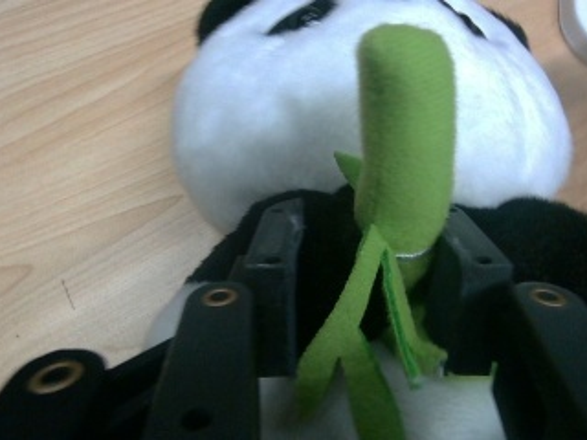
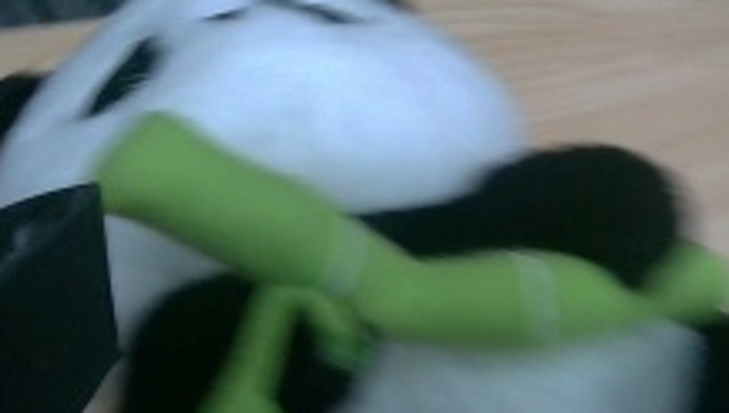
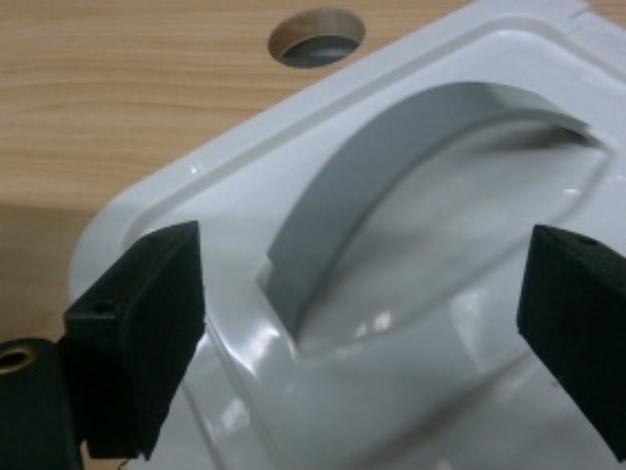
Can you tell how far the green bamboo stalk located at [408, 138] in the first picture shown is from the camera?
approx. 2.9 inches

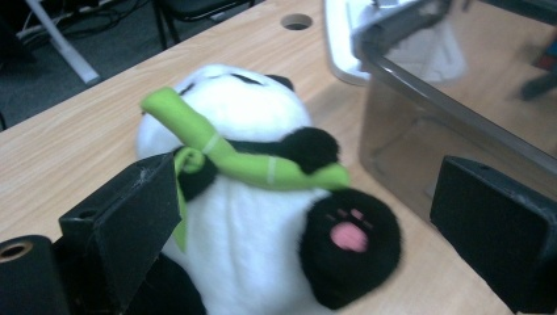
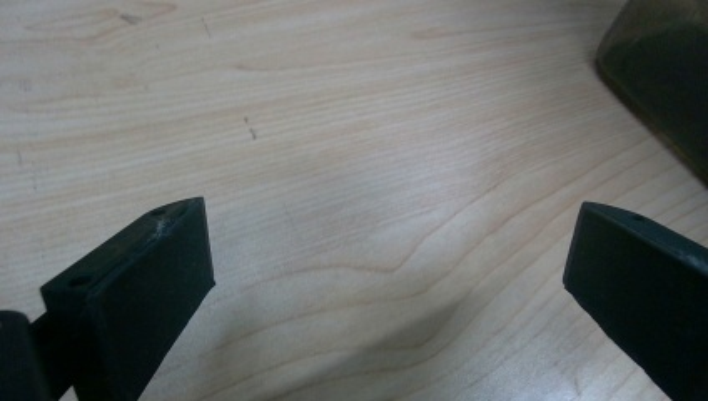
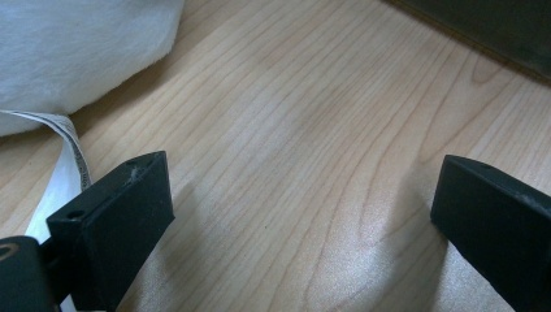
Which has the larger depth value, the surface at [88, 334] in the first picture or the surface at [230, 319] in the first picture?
the surface at [88, 334] in the first picture

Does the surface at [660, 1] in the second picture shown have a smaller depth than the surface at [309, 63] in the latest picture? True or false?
false

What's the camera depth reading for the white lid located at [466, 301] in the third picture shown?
approx. 6.1 inches

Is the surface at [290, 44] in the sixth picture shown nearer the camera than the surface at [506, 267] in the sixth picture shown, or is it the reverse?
the surface at [506, 267] in the sixth picture shown

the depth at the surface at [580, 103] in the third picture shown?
approx. 7.5 inches

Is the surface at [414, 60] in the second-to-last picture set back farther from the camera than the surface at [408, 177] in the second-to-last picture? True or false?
true

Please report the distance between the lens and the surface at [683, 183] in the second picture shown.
approx. 11.2 inches

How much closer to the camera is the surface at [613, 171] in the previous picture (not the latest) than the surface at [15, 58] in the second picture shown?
5.3 inches

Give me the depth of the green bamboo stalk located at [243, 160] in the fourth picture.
approx. 6.3 inches

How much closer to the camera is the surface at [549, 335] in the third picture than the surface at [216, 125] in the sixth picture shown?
0.8 inches

